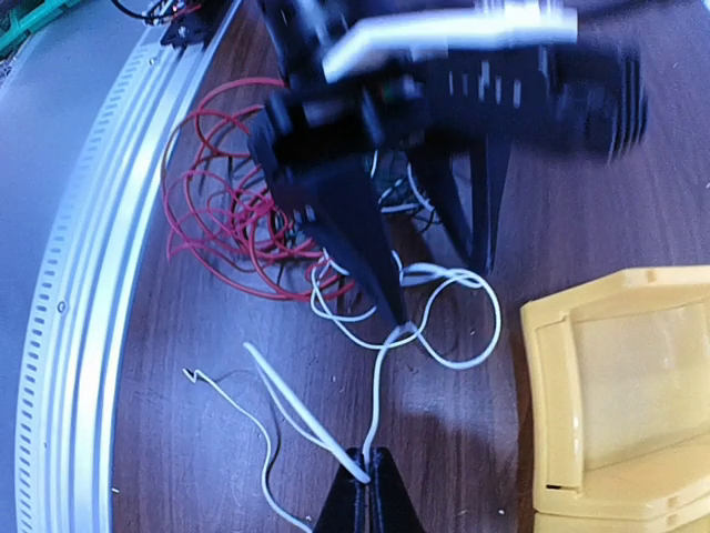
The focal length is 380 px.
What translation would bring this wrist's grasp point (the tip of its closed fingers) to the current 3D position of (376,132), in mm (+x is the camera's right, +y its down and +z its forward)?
(4, -98, 28)

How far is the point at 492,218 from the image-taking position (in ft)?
0.533

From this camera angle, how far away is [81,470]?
0.209m

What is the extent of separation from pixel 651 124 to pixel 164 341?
45.0 cm

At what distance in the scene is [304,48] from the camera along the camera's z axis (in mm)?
126

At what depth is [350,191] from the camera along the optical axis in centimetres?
12.4

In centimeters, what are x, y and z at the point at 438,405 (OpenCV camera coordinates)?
(4.7, 8.5, 21.2)

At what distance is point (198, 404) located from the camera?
22.3cm

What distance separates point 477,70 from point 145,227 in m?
0.278

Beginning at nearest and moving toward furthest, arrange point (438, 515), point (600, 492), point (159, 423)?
point (600, 492) < point (438, 515) < point (159, 423)

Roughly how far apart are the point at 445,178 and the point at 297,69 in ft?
0.299

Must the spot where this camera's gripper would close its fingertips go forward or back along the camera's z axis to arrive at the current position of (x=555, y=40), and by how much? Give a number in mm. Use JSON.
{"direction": "back", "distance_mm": 36}

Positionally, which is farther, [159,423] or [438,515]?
[159,423]

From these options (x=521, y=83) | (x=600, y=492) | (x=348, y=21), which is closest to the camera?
(x=521, y=83)

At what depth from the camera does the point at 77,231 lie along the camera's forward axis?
0.902ft

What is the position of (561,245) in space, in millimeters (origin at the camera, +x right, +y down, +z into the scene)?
(139, -13, 235)

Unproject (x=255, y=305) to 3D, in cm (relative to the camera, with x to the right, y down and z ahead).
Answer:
(-6.9, 2.7, 24.1)

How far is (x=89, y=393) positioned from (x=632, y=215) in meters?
0.443

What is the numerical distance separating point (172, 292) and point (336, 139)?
0.617 feet

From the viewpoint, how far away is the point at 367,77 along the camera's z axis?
116mm

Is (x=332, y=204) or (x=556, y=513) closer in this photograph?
(x=332, y=204)

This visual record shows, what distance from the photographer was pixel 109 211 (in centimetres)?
27.8

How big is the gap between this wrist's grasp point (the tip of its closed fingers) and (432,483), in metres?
0.137

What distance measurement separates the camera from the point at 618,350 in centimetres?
20.6

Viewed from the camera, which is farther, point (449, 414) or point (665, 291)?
point (449, 414)

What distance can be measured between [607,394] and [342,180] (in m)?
0.215

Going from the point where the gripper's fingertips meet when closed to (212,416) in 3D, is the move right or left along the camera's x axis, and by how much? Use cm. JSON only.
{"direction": "left", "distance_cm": 9.8}
